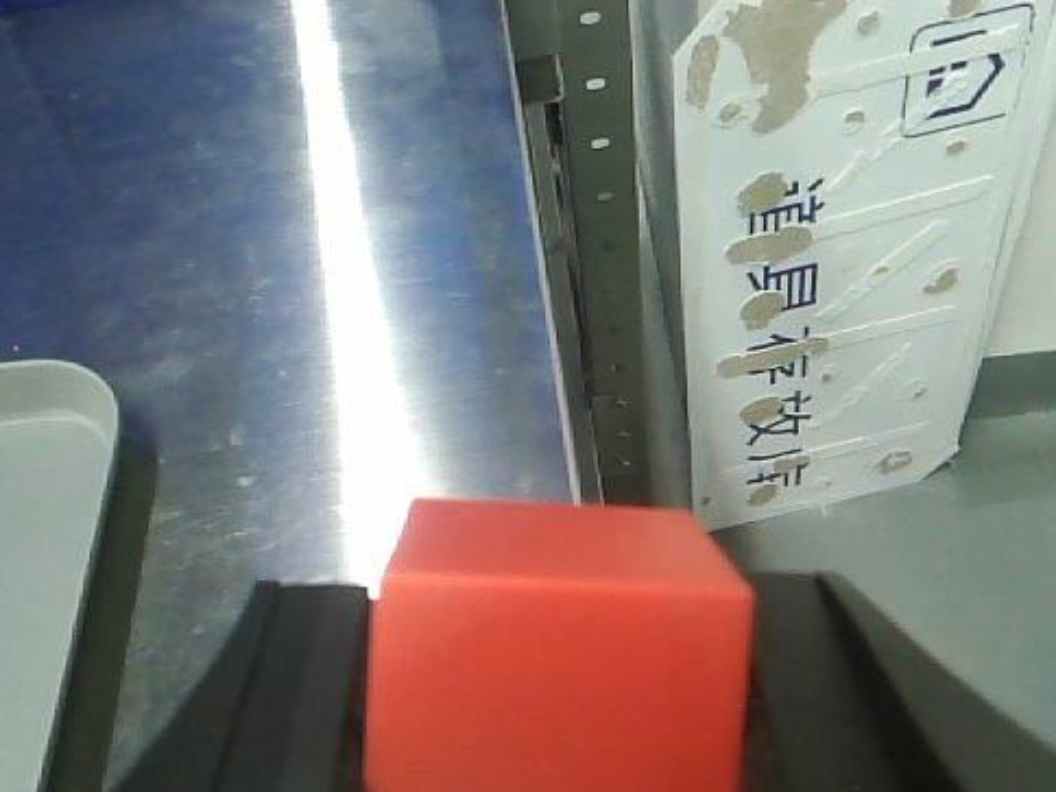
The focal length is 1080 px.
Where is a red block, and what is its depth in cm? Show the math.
Location: (561, 646)
Edge pixels: (370, 706), (742, 721)
Size in pixels = sqrt((742 - 370)^2 + (721 - 706)^2) = 372 px
Physical size ≈ 3.1 cm
Depth = focal length * physical size / size in pixels = 1080 * 3.1 / 372 = 9.0 cm
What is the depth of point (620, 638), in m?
0.091
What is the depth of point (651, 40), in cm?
92.0
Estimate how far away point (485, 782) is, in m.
0.091
